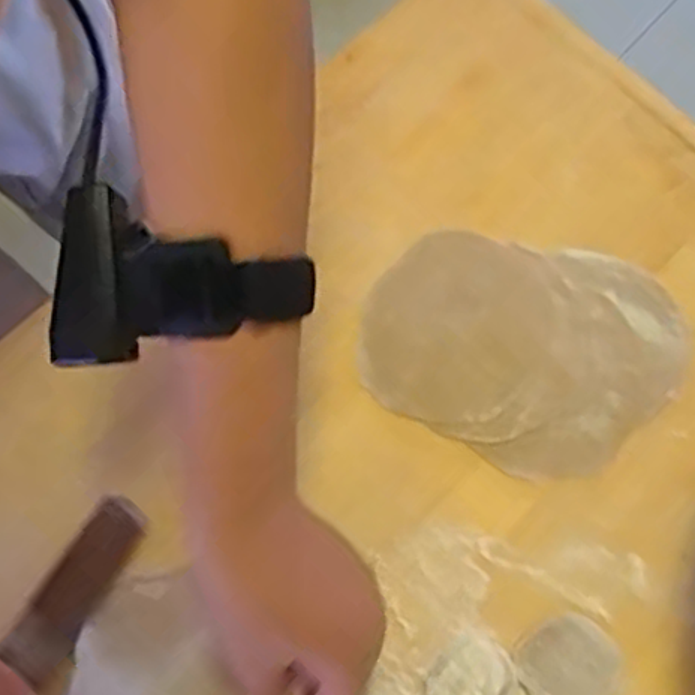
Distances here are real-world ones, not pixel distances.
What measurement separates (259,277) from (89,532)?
0.625ft

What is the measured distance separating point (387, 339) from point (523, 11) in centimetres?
20.7

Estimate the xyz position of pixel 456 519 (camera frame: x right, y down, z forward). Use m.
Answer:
(0.057, 0.086, 0.451)

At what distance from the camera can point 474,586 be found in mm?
442

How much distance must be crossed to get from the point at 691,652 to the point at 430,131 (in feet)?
0.997

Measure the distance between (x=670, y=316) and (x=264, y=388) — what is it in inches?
9.36

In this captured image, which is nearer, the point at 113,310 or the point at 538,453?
the point at 113,310

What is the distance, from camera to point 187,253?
0.330m

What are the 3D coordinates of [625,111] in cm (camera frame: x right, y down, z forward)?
(16.0, -13.5, 49.6)

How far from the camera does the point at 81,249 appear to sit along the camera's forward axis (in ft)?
1.182

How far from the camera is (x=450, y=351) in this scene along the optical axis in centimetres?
46.6

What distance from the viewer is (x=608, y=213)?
473mm

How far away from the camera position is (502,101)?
49.7 centimetres

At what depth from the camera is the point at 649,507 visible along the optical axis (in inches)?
17.42

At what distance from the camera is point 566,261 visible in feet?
1.554

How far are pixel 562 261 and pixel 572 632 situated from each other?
0.623ft

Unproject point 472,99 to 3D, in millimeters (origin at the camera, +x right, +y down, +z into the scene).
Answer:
(73, -140, 500)

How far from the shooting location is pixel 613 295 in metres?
0.467

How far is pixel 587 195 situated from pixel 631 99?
0.224 feet
